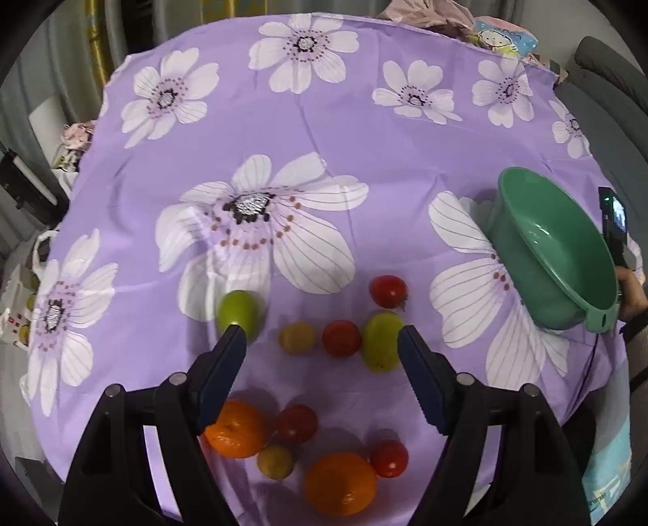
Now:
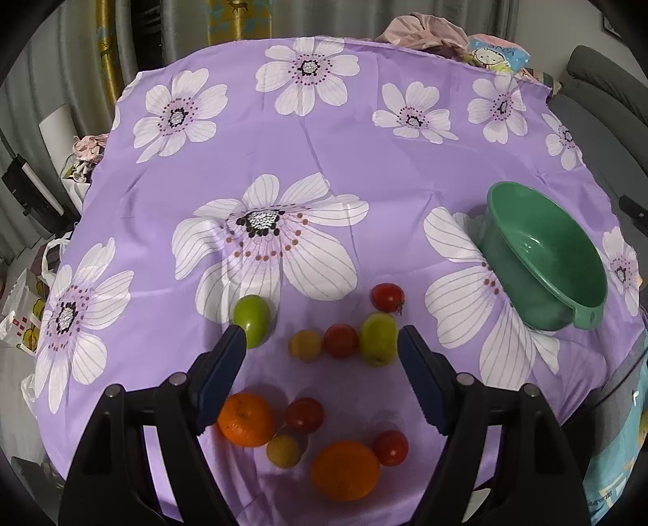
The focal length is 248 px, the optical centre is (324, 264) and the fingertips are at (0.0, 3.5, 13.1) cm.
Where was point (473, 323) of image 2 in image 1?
[481, 320]
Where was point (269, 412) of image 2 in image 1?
[259, 421]
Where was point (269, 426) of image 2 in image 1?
[259, 436]
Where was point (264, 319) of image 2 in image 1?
[252, 316]
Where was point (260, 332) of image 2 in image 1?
[248, 330]
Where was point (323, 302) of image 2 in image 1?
[318, 295]
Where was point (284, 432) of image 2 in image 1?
[276, 442]
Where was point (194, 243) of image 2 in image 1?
[177, 232]
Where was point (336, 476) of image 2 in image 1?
[334, 492]
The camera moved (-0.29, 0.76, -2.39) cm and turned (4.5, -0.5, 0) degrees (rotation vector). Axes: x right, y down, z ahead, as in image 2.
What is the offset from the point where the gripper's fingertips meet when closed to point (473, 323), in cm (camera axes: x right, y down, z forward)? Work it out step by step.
Same point in image 1: (481, 320)
Lens distortion: large, but it mostly cancels out here
With the camera's turn undone = (481, 320) rotated by (-4.5, 0.5, 0) degrees = (487, 341)
Parallax in y = 341 - 323 = 18 px
Pixels from centre = 341 - 264 = 77 px
Depth = (focal length · move down - pixels from centre · move ahead) / parallax = (248 · 0.76 - 77 · (-2.39)) / 18 = (188.48 - (-184.03)) / 18 = 372.51 / 18 = 20.7 cm
Right of the camera ≈ 14.7 cm
Down from the camera ≈ 5.8 cm
Offset = (right, down, depth) - fingertips = (14.7, 5.8, 20.7) - (0.0, 3.5, 13.1) = (14.7, 2.3, 7.6) cm
Is that point where the fingertips would close? no
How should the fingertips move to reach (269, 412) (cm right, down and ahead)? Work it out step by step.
Same point in image 1: (259, 421)
Lens distortion: too large to triangulate
Estimated depth ≈ 14.4 cm
Right of the camera ≈ -3.7 cm
Down from the camera ≈ 10.1 cm
Offset = (right, down, depth) - fingertips = (-3.7, 10.1, 14.4) - (0.0, 3.5, 13.1) = (-3.7, 6.6, 1.3) cm
Is that point where the fingertips would close? no
